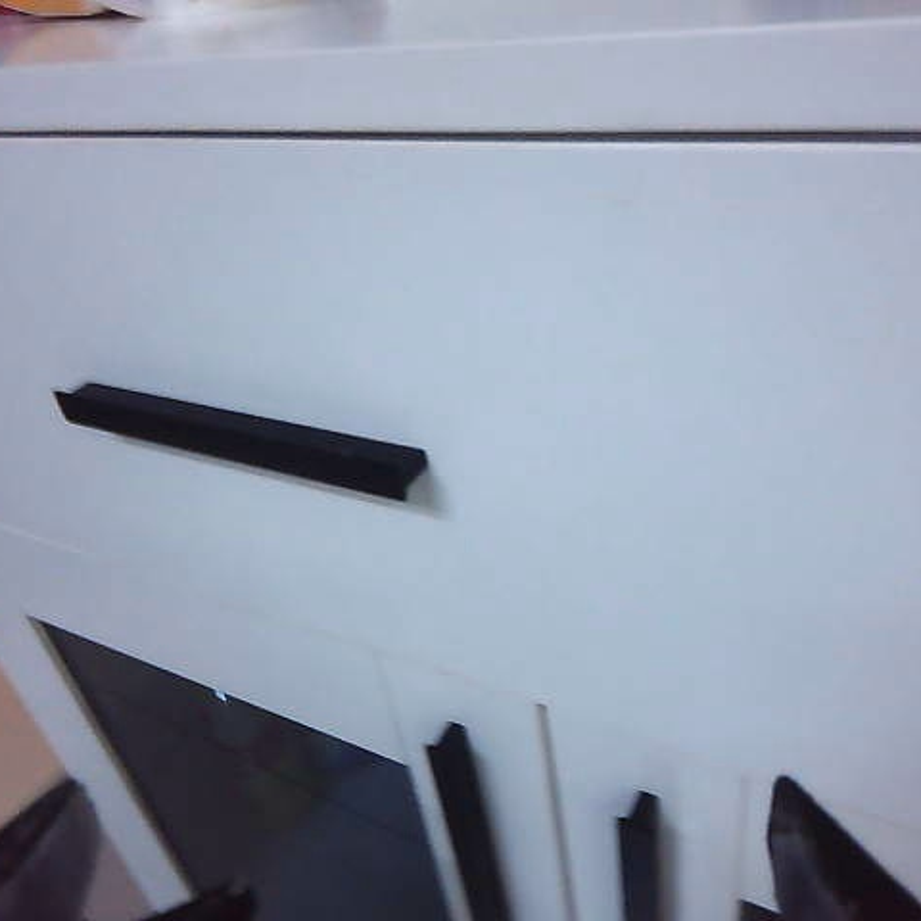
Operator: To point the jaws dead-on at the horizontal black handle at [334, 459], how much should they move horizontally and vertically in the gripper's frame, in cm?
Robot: Go 4.4 cm to the left and 5.2 cm down.
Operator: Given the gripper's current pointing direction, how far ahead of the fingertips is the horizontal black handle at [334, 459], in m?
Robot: Close to 0.154 m.
